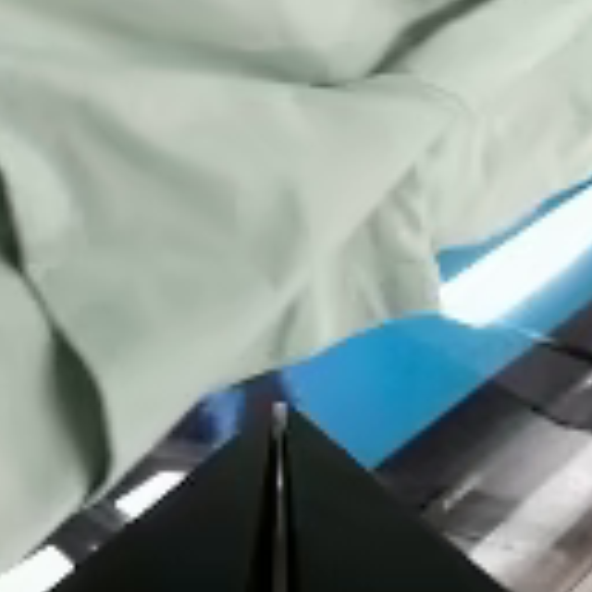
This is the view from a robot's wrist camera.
Operator: How far away from the viewer does the spot at (464, 469) sit? Give it in mm.
Robot: 561
Operator: Let me know the depth of the spot at (478, 191). Give it in mm.
Robot: 392
Operator: Distance from camera to the spot at (464, 483) minus distance to the spot at (57, 228): what is it? Give it in mm.
Robot: 274
Operator: Depth to the spot at (520, 469), please. Give it in mm.
Robot: 587
Operator: How far into the scene is the spot at (117, 80), counting from the camera? Give it in mm.
Robot: 288
Operator: Say the depth of the spot at (150, 238). Give it in mm.
Robot: 298
Operator: How much distance lies between the spot at (117, 80) and the spot at (464, 469), point to point? Give it in mm.
Robot: 335
